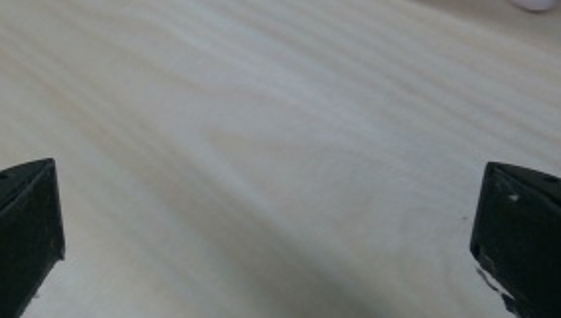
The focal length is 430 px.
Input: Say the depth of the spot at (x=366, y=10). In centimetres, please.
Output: Roughly 18.2 centimetres.
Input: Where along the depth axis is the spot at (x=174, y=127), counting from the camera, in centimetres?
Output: That's 16.9 centimetres.
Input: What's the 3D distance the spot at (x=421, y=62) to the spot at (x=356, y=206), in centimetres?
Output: Close to 6.3 centimetres.
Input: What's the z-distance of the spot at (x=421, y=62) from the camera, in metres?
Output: I'd say 0.172 metres.
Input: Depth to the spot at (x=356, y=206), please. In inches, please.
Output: 6.1 inches from the camera.
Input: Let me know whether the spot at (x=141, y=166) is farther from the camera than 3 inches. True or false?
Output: True.
